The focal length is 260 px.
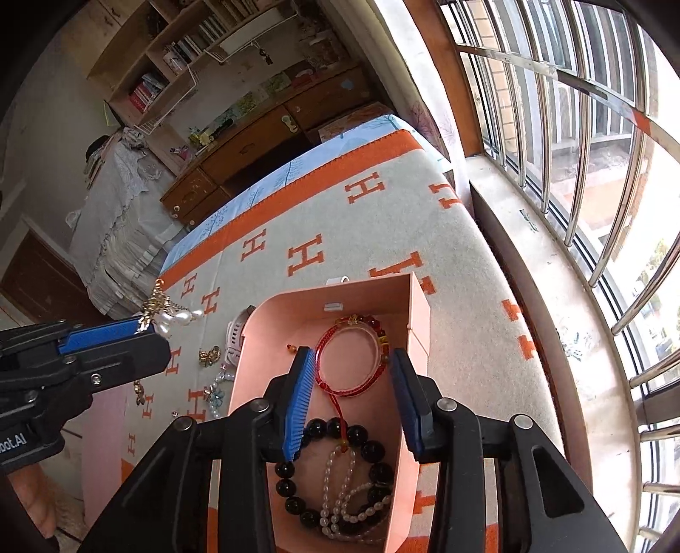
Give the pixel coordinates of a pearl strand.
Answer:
(348, 506)

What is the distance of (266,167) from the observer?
1078mm

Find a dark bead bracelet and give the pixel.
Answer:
(331,472)

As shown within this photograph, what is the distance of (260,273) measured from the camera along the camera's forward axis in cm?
31.2

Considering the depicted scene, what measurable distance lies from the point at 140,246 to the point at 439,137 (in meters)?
1.625

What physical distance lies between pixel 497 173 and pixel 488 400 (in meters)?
0.807

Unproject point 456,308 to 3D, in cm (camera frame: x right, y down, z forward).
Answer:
(7.5, 1.1, 17.7)

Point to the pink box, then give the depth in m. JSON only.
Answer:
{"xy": [399, 298], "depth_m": 0.169}

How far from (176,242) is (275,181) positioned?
119.0 cm

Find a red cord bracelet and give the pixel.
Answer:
(353, 361)

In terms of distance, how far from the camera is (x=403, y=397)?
3.49 inches

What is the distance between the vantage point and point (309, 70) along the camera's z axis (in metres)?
0.993

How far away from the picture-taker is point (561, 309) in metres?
0.420

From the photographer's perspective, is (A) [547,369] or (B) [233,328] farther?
(A) [547,369]

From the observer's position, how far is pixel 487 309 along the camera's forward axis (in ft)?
0.540

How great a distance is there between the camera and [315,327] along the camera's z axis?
216 millimetres

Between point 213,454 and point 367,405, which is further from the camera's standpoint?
point 367,405

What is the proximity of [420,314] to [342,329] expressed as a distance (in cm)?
7.0

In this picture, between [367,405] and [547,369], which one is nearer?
[367,405]

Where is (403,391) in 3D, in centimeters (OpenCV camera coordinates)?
(1.9, 3.6, 9.0)

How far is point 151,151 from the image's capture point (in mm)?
1047

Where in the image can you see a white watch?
(236, 332)
